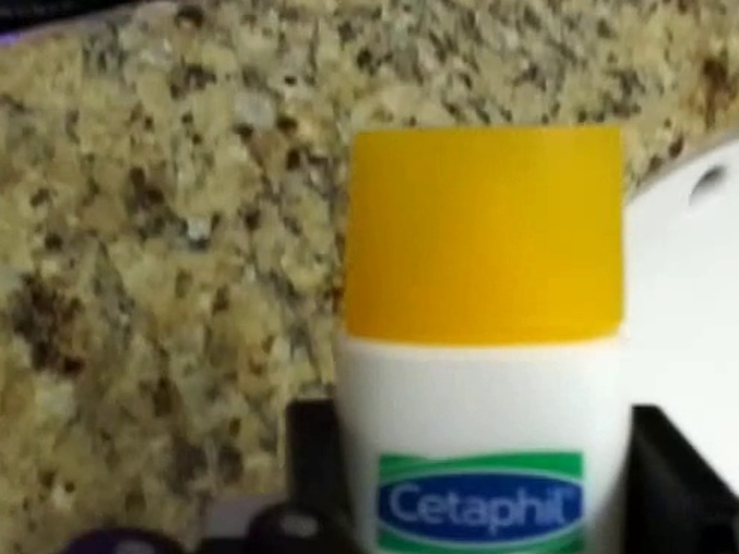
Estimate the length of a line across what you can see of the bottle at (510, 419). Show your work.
True size ≈ 3.9 cm
Edges: (339, 419), (630, 419)
Apparent size = 630 - 339 = 291 px
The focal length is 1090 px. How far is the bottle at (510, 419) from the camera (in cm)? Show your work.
Distance = focal length × true size / apparent size = 1090 × 3.9 / 291 = 14.6 cm
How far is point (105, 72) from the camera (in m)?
0.290
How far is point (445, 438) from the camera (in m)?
0.144
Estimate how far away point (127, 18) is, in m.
0.298
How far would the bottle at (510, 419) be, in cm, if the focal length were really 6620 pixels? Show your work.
Distance = focal length × true size / apparent size = 6620 × 3.9 / 291 = 88.7 cm
